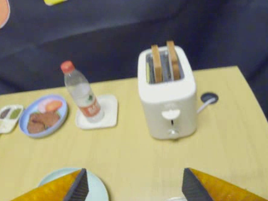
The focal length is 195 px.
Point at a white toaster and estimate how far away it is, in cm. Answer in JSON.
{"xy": [167, 101], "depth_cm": 37.9}
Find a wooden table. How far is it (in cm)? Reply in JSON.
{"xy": [136, 152], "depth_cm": 47.0}
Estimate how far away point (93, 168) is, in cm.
45.0
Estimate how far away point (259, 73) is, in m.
0.762
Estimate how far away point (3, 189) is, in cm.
40.2
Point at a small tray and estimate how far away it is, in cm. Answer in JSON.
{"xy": [6, 119], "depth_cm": 64.1}
